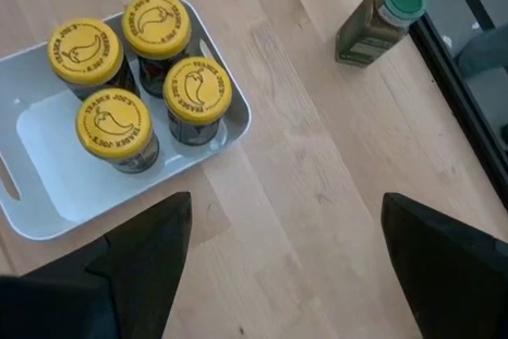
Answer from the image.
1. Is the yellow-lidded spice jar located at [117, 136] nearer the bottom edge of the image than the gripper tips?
No.
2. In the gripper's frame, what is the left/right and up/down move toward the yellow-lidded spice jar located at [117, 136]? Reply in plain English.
In the end effector's frame, pointing the fingers straight at the yellow-lidded spice jar located at [117, 136] calls for a shift of 4.0 inches left and 0.9 inches down.
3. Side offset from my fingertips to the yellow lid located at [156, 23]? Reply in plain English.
3.2 inches left, roughly.
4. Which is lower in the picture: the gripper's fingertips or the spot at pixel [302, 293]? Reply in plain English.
The spot at pixel [302, 293] is lower in the picture.
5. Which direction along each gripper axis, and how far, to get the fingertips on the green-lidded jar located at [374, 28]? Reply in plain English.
Looks like 4.0 inches right, 1.7 inches up and 10.0 inches forward.
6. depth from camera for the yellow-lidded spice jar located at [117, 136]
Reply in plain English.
9.3 inches.
